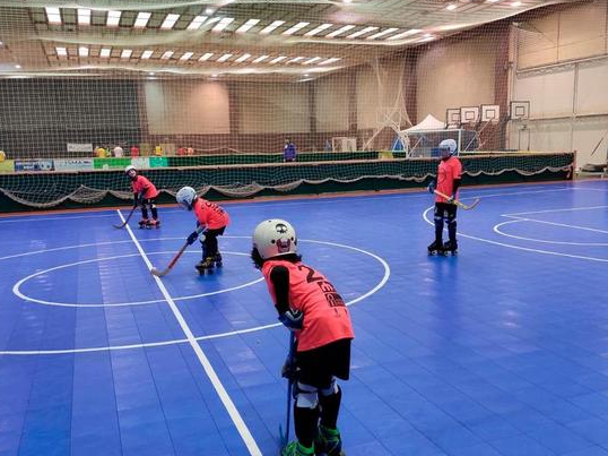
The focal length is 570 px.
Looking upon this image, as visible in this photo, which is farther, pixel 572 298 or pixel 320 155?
pixel 320 155

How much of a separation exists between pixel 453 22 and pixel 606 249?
55.4 feet

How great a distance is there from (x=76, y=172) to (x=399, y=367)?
628 inches

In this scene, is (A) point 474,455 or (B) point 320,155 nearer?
(A) point 474,455

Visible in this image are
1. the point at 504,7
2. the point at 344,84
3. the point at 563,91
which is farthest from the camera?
the point at 344,84

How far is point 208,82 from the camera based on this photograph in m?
40.2

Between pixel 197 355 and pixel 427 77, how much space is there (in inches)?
1351

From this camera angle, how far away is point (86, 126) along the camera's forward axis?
129ft

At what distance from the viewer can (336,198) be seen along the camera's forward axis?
2041 centimetres

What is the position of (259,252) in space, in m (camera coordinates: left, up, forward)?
(0.28, -0.16, 3.64)

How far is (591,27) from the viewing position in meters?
26.7

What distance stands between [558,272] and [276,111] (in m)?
36.8

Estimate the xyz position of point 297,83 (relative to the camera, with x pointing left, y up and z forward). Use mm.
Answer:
(396, 10186, 40615)

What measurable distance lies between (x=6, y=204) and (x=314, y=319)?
1746 cm

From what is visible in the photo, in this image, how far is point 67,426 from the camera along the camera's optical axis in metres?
4.49

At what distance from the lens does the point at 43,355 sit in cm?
603

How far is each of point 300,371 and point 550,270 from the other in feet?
21.3

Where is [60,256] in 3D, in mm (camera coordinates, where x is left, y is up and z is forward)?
(4653, -551, 11189)

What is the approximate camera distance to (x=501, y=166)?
77.4 feet

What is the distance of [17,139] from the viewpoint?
3835 cm

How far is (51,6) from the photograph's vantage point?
55.5 feet

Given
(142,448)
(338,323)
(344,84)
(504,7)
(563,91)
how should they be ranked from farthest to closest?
1. (344,84)
2. (563,91)
3. (504,7)
4. (142,448)
5. (338,323)

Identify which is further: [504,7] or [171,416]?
[504,7]
